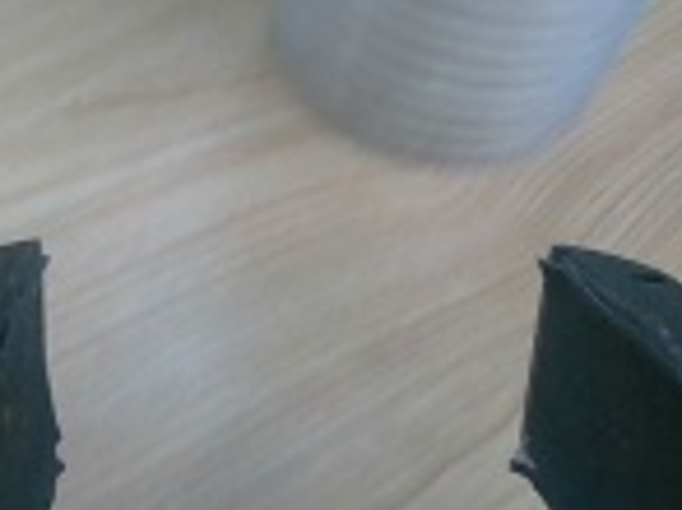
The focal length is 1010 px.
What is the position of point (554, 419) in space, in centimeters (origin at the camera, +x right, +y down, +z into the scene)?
(2.0, 1.6, 10.1)

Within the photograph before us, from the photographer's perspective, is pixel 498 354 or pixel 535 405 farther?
pixel 498 354

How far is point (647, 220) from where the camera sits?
0.686 ft

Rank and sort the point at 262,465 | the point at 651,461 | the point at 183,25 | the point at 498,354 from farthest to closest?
the point at 183,25 → the point at 498,354 → the point at 262,465 → the point at 651,461

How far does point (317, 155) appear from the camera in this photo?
202 millimetres

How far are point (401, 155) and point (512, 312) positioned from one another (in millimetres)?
38

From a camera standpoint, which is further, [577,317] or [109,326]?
[109,326]

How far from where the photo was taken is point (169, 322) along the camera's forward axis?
0.173 meters

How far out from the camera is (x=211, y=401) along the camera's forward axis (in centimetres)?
16.5

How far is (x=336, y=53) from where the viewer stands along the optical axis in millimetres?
193

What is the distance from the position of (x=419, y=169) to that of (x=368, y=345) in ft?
0.143

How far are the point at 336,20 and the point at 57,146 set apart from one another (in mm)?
58

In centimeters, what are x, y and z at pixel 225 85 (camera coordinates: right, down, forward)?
(-2.4, -3.5, 20.9)

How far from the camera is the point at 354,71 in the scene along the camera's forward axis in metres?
0.193

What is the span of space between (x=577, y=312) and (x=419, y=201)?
10.5 cm

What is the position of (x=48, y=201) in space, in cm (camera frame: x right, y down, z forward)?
(-5.4, -1.0, 18.3)

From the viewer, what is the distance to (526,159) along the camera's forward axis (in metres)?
0.213

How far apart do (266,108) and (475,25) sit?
4.9cm

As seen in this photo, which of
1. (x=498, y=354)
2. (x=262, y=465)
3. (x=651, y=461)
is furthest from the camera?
(x=498, y=354)

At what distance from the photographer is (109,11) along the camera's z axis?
8.49 inches

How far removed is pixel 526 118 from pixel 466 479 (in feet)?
0.237

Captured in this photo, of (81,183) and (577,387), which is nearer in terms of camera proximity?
(577,387)

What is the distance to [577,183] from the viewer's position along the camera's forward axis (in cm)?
21.2
